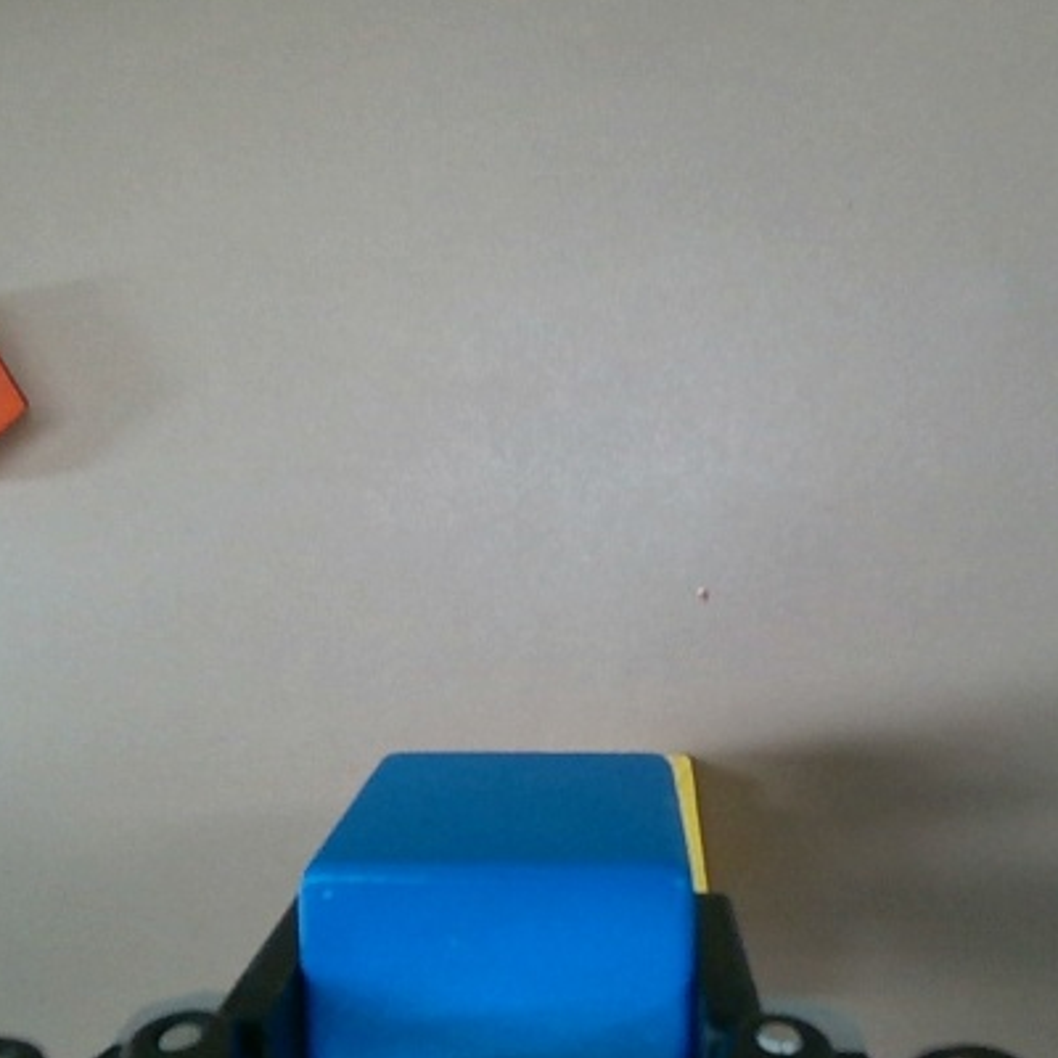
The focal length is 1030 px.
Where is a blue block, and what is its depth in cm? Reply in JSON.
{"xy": [501, 903], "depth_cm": 12.8}
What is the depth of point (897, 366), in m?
0.294
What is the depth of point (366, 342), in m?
0.330
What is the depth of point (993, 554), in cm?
28.9
